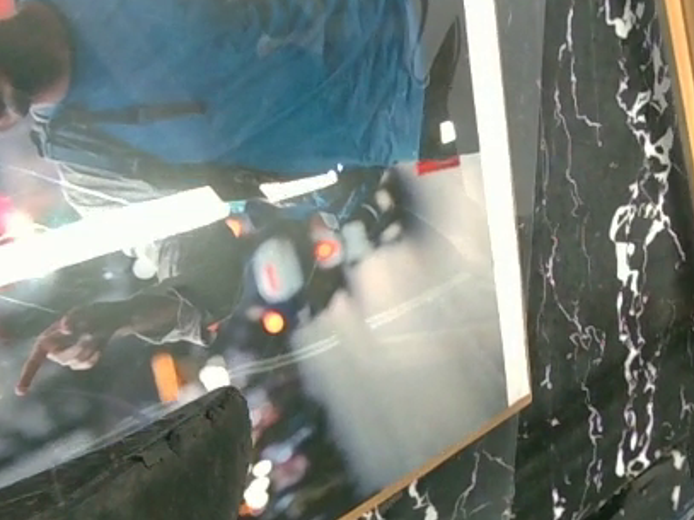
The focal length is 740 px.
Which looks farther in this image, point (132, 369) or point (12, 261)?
point (132, 369)

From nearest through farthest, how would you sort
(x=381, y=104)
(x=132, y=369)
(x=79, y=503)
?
1. (x=79, y=503)
2. (x=132, y=369)
3. (x=381, y=104)

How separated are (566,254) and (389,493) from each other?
0.156 meters

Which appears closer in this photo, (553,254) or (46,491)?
(46,491)

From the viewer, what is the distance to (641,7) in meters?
0.366

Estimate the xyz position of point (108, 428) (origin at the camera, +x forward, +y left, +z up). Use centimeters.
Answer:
(26.9, 8.1, -5.9)

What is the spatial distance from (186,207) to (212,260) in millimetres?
21

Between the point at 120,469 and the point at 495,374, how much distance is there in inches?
11.52

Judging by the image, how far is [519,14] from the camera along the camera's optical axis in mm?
323

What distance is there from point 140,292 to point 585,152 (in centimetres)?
23.1

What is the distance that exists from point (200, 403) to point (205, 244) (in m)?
0.139

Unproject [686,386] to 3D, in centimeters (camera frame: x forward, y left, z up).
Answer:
(50.5, -24.9, -9.2)

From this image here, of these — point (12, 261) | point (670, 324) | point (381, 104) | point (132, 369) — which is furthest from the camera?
point (670, 324)

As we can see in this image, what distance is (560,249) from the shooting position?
0.382 meters

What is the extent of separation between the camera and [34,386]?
0.826ft

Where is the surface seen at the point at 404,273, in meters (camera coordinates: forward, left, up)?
(0.322, -0.026, -0.006)

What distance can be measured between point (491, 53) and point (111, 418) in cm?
20.8

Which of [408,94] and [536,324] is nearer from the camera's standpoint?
[408,94]

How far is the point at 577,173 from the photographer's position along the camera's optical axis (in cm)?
37.3

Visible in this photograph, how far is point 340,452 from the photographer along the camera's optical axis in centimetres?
33.0

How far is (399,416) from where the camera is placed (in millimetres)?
344

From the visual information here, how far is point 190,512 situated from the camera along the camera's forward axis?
0.400ft

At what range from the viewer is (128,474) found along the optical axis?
103 mm
